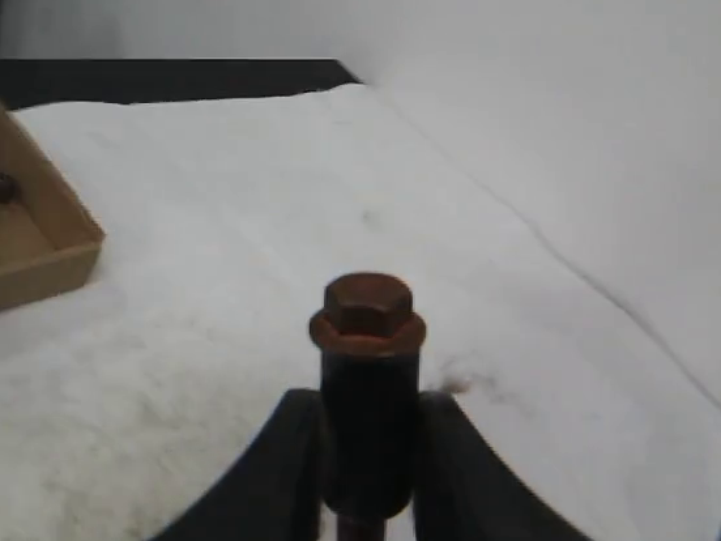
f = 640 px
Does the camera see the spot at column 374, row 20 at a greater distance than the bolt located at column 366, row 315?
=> Yes
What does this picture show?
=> It shows a close view of a hex-headed, bolt-like object at a robot gripper, above a whitish surface with part of a box at the left.
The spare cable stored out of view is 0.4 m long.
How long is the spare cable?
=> The spare cable is 0.4 m long.
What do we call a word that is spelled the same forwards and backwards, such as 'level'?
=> It is called a palindrome.
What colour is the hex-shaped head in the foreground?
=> Reddish brown
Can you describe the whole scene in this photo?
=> A reddish-brown hex-headed piece with a dark cylindrical part below it stands upright in the foreground, between dark gripper fingers. Behind it is a pale, smudged surface, with part of an open box at the left edge. A dark strip runs along the top left, and the image is rather blurry.
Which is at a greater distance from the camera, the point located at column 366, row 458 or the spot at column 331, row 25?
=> spot at column 331, row 25
